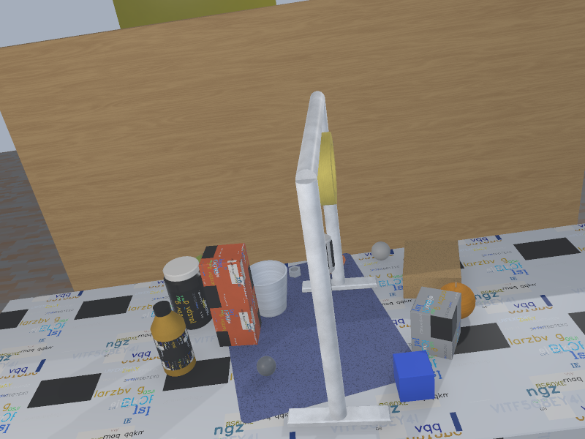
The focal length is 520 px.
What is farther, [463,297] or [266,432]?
[463,297]

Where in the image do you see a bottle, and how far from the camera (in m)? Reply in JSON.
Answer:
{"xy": [172, 340], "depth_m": 0.917}

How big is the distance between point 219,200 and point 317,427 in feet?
2.682

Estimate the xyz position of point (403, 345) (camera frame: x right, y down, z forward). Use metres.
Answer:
(0.200, 0.228, 0.943)

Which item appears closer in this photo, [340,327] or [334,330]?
[334,330]

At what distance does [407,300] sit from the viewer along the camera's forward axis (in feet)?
3.460

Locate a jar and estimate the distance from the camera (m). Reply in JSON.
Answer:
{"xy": [187, 291], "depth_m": 1.016}

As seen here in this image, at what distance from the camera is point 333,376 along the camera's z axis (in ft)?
2.493

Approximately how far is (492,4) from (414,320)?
0.839m

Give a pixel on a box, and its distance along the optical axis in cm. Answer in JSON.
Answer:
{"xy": [436, 322], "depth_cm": 87.1}

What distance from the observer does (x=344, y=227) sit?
1547 mm

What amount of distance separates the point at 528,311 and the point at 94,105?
3.701ft

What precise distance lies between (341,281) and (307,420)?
0.354m

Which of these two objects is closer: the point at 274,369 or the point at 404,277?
the point at 274,369

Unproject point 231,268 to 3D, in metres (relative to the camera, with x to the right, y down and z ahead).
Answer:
(-0.108, 0.087, 0.918)

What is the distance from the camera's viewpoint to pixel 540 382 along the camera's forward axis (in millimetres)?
829

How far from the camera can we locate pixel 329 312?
707mm

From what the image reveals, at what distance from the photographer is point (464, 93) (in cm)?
136.9

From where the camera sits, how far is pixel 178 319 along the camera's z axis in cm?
92.7

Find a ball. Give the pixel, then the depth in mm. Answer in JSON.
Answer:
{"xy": [266, 366], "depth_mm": 904}

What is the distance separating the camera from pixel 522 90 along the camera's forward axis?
137.0 cm
